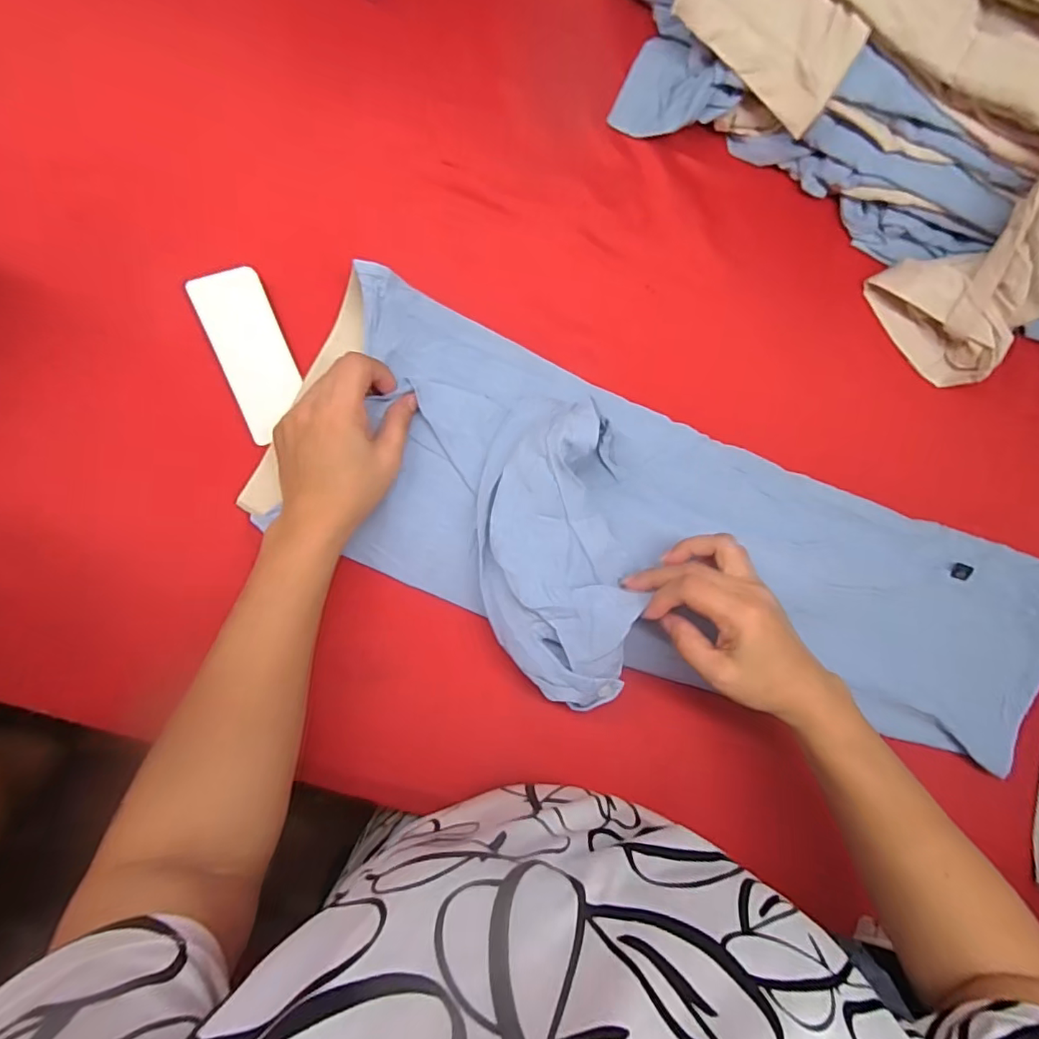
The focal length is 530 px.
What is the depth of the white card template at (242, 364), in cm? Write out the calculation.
Opposite edges: (195, 278), (269, 444)
Real span ≈ 13.3 cm
Span in the image = √((269 − 195)² + (444 − 278)²) = 182 px
Distance = focal length × real span / span in the image = 530 × 13.3 / 182 = 38.7 cm
